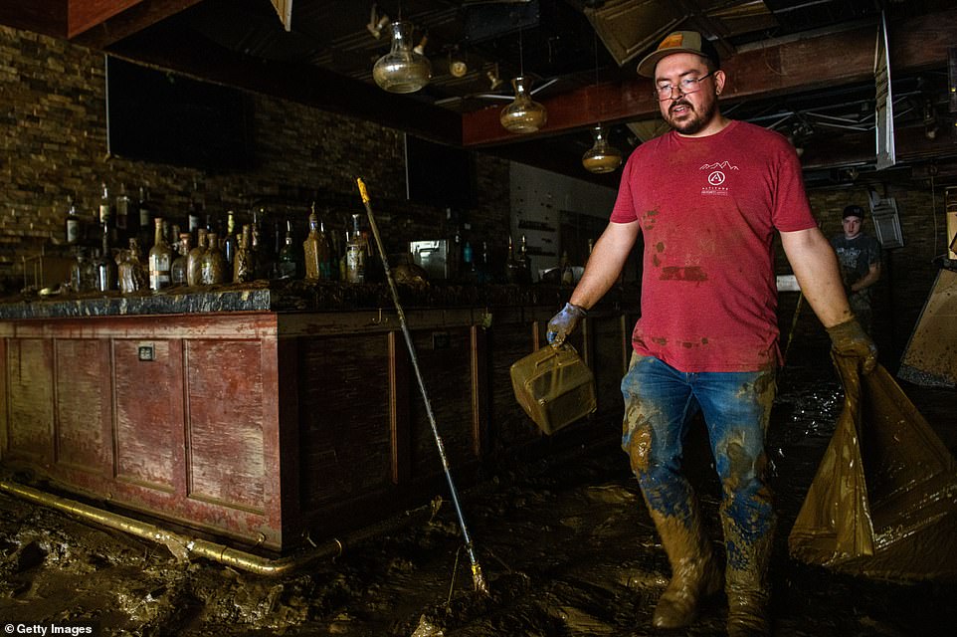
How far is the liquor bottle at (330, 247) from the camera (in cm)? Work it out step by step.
Edges: (323, 221), (325, 280)
True size: about 37.1 cm
Size in pixels = sqrt((325 - 323)^2 + (280 - 221)^2) = 59 px
Focal length: about 610 px
Depth = focal length * true size / size in pixels = 610 * 37.1 / 59 = 383.6 cm
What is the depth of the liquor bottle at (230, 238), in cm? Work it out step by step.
Edges: (233, 211), (228, 265)
True size: about 37.1 cm
Size in pixels = sqrt((233 - 228)^2 + (265 - 211)^2) = 54 px
Depth = focal length * true size / size in pixels = 610 * 37.1 / 54 = 419.1 cm
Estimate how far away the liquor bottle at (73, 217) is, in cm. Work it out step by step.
Edges: (72, 197), (72, 245)
True size: about 35.9 cm
Size in pixels = 245 - 197 = 48 px
Depth = focal length * true size / size in pixels = 610 * 35.9 / 48 = 456.2 cm
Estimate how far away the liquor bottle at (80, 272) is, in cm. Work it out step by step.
Edges: (81, 247), (78, 293)
True size: about 31.7 cm
Size in pixels = sqrt((81 - 78)^2 + (293 - 247)^2) = 46 px
Depth = focal length * true size / size in pixels = 610 * 31.7 / 46 = 420.4 cm
